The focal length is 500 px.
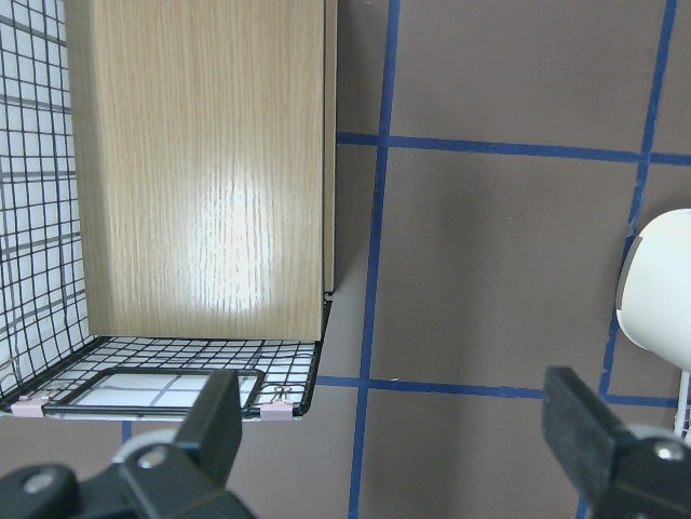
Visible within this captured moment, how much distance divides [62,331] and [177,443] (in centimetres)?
36.7

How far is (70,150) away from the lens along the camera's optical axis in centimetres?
41.3

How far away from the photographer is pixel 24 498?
8.8 cm

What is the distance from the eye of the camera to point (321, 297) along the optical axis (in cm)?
41.5

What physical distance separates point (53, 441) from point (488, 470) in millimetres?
441

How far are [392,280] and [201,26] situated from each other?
26.8 centimetres

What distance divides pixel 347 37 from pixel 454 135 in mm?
132

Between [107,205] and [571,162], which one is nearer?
[107,205]

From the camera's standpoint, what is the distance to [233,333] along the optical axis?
40.7 cm

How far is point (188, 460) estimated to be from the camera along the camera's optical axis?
9.6 cm

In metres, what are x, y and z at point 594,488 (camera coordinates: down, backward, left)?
(0.051, -0.110, -0.054)

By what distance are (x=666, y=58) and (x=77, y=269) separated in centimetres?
55.5

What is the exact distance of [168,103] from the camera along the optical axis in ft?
1.221

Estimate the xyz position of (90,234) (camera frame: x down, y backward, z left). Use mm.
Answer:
(-19, -396, 206)

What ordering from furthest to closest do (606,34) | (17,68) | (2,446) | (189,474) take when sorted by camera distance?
(2,446) > (606,34) > (17,68) > (189,474)

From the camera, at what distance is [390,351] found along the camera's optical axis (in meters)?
0.488

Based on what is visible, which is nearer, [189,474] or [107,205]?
[189,474]

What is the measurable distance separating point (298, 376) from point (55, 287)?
0.712 feet

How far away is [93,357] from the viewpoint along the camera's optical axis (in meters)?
0.406

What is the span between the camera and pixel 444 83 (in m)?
0.459

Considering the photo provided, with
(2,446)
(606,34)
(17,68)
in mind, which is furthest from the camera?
(2,446)

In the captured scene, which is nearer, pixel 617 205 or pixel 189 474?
pixel 189 474

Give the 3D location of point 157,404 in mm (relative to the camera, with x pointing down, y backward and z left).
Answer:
(97, -330, 128)
